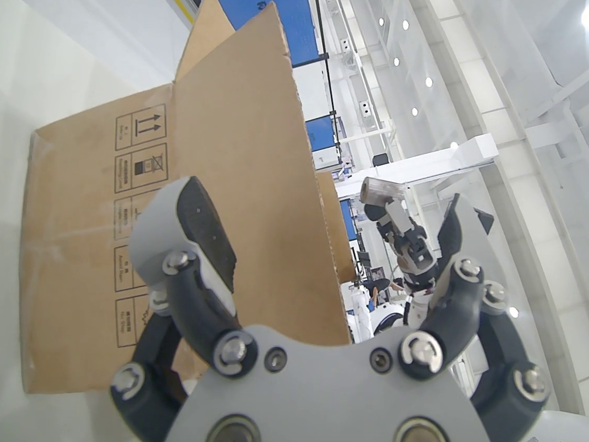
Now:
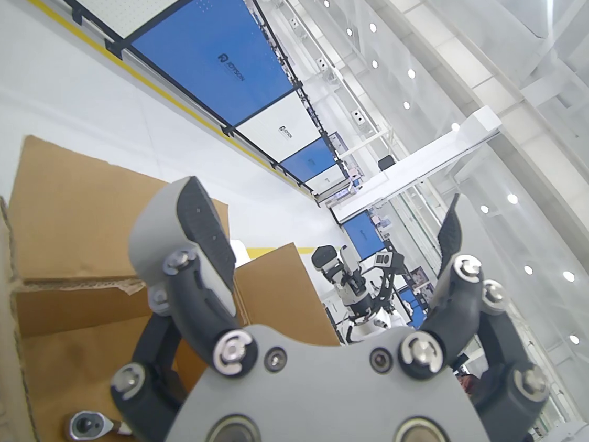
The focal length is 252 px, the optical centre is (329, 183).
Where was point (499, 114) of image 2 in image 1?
[498, 145]
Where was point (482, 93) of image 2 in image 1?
[490, 120]
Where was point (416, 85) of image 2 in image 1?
[430, 94]
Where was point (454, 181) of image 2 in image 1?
[436, 197]
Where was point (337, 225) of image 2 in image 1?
hidden
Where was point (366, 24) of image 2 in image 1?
[400, 19]
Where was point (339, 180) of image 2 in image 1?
[332, 163]
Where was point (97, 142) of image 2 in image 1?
[126, 48]
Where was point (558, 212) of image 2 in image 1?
[523, 249]
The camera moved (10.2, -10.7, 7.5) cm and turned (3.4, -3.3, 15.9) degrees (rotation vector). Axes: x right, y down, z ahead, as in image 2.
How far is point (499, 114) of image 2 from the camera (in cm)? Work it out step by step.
Same point in image 1: (498, 145)
Lens distortion: small
Corrected for the turn = (498, 145) rotated by (-3.4, 3.3, -15.9) degrees = (502, 111)
Disparity in x = 502 - 499 = 3 px, too small to triangulate
Depth ≈ 574.4 cm
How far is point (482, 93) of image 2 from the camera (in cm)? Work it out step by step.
Same point in image 1: (490, 120)
Lens distortion: small
Corrected for the turn = (490, 120) rotated by (-3.4, 3.3, -15.9) degrees = (486, 89)
Disparity in x = 486 - 482 = 4 px, too small to triangulate
Depth ≈ 590.5 cm
